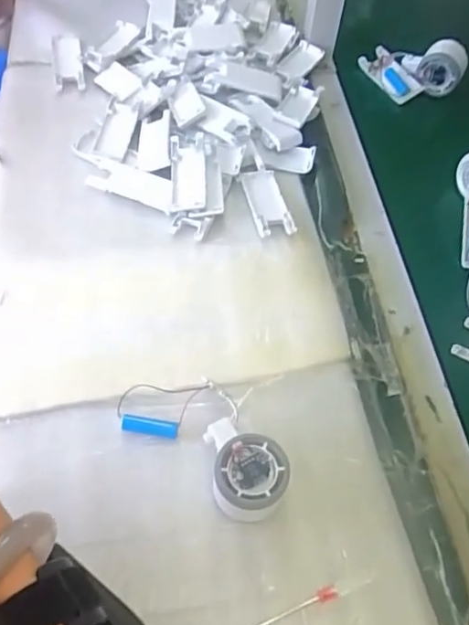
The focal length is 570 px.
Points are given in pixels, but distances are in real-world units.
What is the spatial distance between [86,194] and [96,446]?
0.975ft

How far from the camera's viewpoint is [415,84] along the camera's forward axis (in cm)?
85.3

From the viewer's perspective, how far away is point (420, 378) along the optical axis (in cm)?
55.7

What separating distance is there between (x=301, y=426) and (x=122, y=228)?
28.7 centimetres

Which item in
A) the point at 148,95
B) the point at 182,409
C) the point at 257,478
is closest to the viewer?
the point at 257,478

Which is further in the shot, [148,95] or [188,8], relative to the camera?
[188,8]

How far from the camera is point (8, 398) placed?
0.507 metres

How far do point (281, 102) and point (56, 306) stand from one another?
41.0cm

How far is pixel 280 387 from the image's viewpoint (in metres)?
0.539

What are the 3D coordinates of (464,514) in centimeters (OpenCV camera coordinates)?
(19.7, 17.3, 49.1)

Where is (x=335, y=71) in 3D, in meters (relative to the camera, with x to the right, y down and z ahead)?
(0.149, -0.354, 0.854)

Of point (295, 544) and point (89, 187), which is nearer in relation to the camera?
point (295, 544)

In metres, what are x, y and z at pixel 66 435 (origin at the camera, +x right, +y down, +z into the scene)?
(-0.147, 0.107, 0.498)

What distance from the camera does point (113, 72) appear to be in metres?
0.761

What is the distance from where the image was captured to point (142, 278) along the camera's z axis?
590 millimetres

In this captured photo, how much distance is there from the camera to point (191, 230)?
631 mm

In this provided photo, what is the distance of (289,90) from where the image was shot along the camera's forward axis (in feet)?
2.528

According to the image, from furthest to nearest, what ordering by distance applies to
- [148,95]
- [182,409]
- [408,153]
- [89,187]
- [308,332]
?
1. [408,153]
2. [148,95]
3. [89,187]
4. [308,332]
5. [182,409]

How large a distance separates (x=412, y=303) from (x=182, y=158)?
1.006 feet

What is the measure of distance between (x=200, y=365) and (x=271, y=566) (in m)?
0.185

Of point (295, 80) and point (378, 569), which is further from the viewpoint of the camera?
point (295, 80)

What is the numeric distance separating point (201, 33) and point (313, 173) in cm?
26.9

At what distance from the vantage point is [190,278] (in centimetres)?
59.3
